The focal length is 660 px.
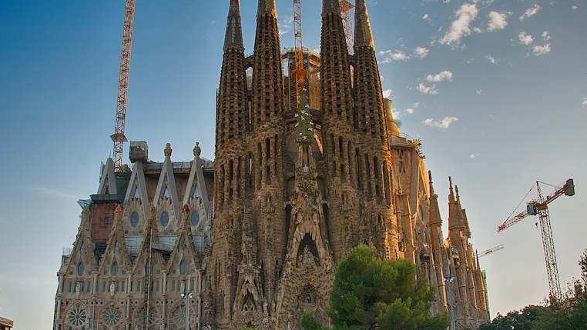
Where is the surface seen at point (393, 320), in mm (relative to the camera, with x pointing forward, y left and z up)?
(30656, -4664, -7275)

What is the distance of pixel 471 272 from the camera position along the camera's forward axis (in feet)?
211

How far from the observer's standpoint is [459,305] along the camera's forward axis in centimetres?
6001

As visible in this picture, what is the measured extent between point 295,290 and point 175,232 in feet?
58.4

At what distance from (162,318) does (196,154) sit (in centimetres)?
1675

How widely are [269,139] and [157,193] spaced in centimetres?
1612

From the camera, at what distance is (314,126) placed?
5234 centimetres

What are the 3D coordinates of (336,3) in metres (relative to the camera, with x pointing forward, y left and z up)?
(54.09, -3.52, 13.32)

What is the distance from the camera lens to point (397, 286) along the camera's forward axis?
33.1m

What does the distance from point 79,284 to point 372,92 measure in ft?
90.0

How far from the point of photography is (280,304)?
4295 centimetres

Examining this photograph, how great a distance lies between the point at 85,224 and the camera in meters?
53.8

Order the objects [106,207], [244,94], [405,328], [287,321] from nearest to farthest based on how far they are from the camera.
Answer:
1. [405,328]
2. [287,321]
3. [244,94]
4. [106,207]

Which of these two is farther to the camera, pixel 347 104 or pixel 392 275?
pixel 347 104

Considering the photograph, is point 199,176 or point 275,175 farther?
point 199,176

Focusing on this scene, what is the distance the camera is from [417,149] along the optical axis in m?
67.5

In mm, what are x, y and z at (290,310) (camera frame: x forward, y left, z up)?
(43262, 230, -9612)

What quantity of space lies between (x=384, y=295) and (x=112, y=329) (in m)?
26.3

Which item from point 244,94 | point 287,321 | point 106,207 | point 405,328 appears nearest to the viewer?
point 405,328

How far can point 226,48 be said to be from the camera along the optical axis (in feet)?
173

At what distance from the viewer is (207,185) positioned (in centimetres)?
6217

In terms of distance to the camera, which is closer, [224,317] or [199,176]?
[224,317]

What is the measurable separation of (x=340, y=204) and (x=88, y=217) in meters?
21.9
